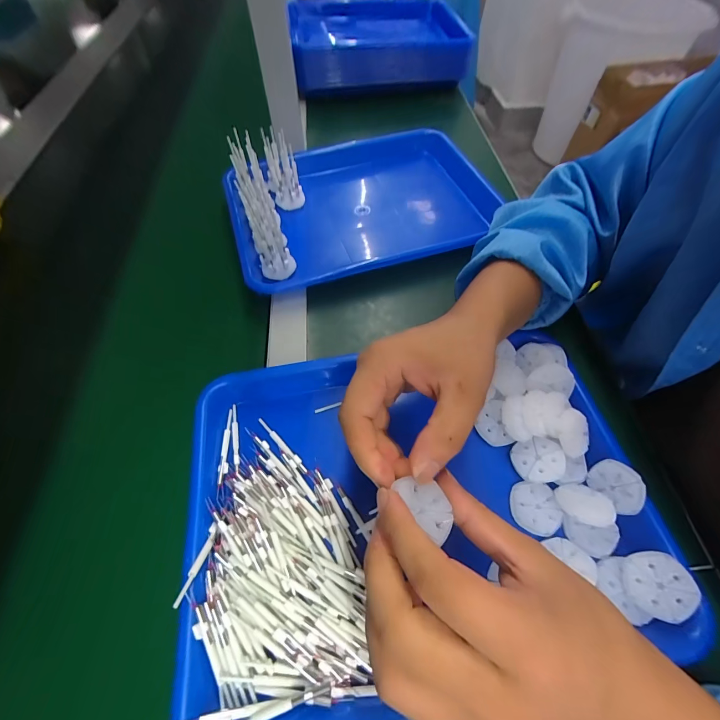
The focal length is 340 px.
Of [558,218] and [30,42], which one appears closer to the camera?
[558,218]

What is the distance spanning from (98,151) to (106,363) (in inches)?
35.04

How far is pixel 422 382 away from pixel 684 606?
0.22 meters

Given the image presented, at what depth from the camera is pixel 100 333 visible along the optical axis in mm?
1283

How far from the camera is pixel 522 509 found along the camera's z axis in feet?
0.85

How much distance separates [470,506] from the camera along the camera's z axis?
192 mm

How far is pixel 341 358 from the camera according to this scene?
309 mm

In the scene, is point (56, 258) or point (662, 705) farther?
point (56, 258)

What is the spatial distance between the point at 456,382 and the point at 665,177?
21.2 centimetres

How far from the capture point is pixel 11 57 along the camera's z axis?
1.11 meters

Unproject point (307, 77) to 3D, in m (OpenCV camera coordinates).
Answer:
(-0.091, -0.490, 0.597)

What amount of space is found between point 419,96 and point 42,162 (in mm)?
1541

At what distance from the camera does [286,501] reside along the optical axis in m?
0.26

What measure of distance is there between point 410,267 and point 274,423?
0.797ft

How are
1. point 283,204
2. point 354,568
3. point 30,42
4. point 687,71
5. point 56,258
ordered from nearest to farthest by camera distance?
point 354,568
point 283,204
point 30,42
point 687,71
point 56,258

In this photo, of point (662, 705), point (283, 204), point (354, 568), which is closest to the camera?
point (662, 705)

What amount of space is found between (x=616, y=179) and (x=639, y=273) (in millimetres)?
79

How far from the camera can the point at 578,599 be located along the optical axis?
0.16 meters

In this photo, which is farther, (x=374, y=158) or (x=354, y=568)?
(x=374, y=158)

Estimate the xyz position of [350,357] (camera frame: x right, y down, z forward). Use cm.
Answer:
(-0.9, -0.1, 30.9)

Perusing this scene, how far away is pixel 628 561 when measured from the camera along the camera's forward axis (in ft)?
0.77

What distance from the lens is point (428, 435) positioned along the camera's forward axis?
188 mm

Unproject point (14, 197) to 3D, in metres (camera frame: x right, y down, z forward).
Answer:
(-1.398, -0.655, 1.384)
